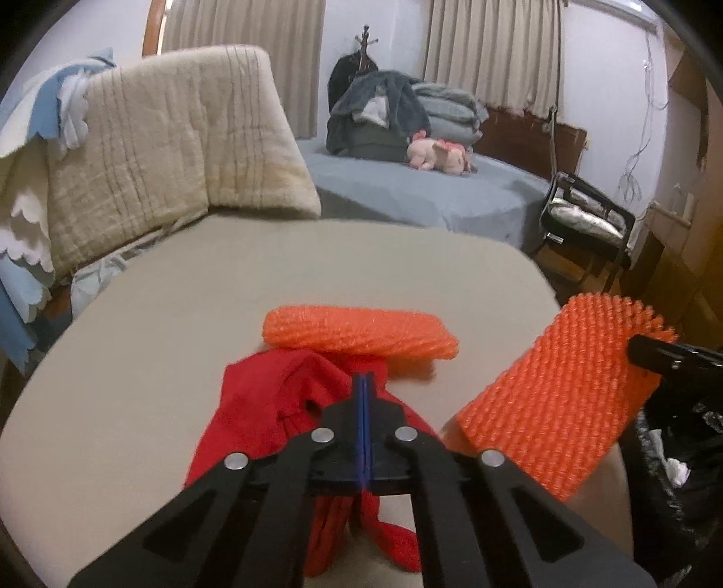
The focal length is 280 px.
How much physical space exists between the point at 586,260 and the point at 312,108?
270.6 centimetres

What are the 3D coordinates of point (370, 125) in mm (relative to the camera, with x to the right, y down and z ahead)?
(43, -909, 1159)

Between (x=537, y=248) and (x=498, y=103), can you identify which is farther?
(x=498, y=103)

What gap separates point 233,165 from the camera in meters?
0.34

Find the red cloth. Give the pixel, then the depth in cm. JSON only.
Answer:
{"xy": [271, 398], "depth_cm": 13.6}

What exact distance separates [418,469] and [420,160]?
4.120 feet

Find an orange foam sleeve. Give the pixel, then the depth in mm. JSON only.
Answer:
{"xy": [357, 333], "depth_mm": 178}

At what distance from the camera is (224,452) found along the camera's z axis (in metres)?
0.12

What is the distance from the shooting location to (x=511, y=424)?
12.7 centimetres

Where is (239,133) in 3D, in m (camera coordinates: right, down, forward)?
(-0.178, -0.255, 0.316)

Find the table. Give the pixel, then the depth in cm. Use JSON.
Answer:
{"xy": [181, 308], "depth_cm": 23.1}

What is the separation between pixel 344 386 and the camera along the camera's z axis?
6.00 inches

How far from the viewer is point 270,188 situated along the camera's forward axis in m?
0.36

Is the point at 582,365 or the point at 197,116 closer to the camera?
the point at 582,365

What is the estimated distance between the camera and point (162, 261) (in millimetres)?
292

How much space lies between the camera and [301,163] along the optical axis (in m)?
0.36

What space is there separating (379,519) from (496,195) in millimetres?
1104

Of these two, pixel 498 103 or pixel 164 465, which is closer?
pixel 164 465

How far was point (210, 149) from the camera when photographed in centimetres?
31.8

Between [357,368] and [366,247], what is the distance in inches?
8.03
